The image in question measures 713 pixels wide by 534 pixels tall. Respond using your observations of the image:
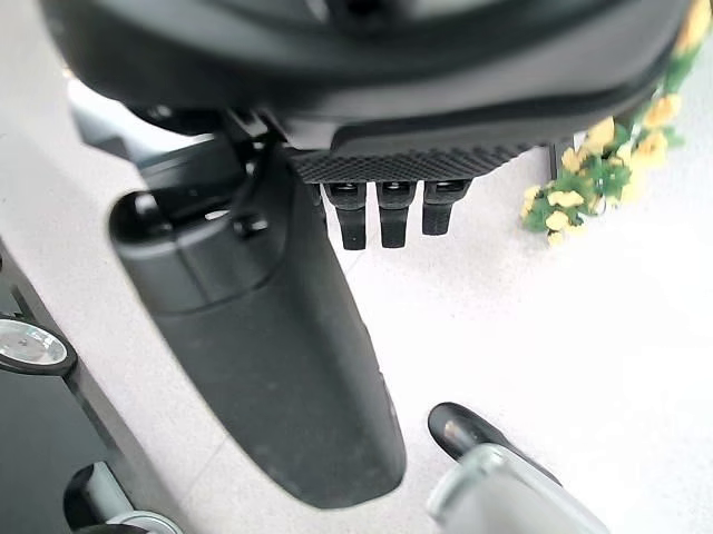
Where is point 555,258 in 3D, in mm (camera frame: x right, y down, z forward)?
(295, -23, 492)

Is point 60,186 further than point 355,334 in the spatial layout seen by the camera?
Yes

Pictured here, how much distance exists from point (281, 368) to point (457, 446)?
1.589ft

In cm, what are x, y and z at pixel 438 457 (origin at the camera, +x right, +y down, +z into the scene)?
(12.2, 26.9, 48.8)

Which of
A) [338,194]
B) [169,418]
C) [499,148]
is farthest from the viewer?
[169,418]

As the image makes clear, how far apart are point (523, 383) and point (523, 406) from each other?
0.03 metres

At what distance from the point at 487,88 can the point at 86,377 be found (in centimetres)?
81.8

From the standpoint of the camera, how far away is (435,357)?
0.52 meters

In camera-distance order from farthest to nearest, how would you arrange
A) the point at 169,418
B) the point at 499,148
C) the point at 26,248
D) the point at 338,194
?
the point at 26,248 > the point at 169,418 > the point at 338,194 > the point at 499,148

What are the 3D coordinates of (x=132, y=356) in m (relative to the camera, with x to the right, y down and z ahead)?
(-0.411, 0.152, 0.617)

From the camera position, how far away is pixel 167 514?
1.674 feet

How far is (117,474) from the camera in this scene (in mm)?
524

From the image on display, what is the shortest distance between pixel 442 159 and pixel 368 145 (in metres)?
0.03

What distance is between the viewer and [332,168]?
8.8cm

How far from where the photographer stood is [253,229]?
53 millimetres

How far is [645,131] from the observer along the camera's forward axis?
253 millimetres

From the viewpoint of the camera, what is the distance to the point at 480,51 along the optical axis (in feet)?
0.14

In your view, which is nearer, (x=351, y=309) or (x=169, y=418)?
(x=351, y=309)

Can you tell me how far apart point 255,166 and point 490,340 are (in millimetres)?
507

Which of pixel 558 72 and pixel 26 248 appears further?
pixel 26 248

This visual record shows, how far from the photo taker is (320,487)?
8.2 centimetres

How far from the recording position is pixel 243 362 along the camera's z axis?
61 mm

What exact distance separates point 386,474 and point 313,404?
31 millimetres
